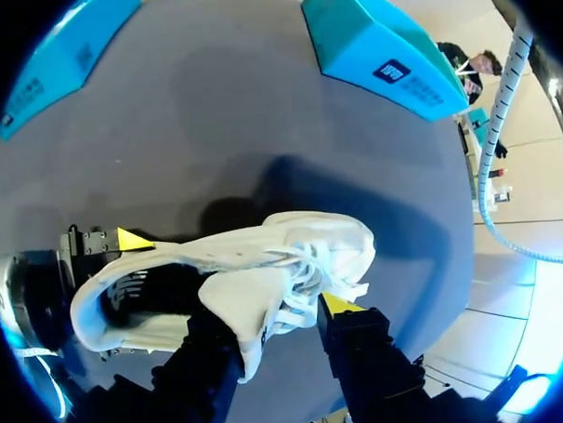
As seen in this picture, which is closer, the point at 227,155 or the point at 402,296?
the point at 227,155

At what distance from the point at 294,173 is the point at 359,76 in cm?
22.3

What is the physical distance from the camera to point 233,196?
20.8cm

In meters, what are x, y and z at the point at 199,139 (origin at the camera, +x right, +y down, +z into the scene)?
(-0.094, -0.082, 0.199)

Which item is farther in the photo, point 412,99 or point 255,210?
point 412,99

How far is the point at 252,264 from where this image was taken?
0.12m

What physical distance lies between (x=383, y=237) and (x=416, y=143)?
24.4 cm

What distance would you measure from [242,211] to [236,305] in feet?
0.42

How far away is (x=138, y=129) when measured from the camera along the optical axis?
0.17 m

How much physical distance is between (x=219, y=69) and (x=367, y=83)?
0.25m

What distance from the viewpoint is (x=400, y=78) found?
0.24 metres

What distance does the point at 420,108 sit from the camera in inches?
12.90

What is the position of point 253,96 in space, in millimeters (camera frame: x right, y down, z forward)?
(-38, -152, 223)

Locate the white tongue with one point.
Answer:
[248,304]

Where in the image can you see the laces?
(305, 271)

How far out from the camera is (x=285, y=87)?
240 millimetres

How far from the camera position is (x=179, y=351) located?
0.196 feet

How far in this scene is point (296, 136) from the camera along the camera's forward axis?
0.784ft

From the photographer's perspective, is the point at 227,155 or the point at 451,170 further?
the point at 451,170
